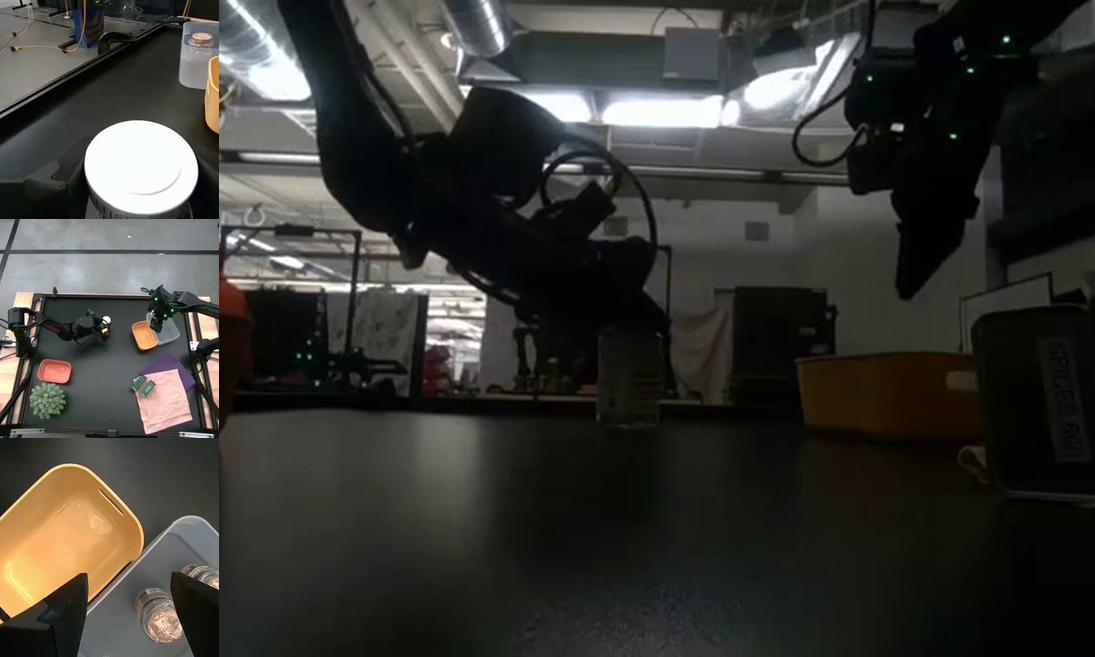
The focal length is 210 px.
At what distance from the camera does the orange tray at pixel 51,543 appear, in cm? About 23.4 centimeters
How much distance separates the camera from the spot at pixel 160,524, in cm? About 23.2 centimeters
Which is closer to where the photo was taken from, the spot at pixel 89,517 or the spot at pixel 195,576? The spot at pixel 195,576
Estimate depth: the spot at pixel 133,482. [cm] About 23.3 centimeters
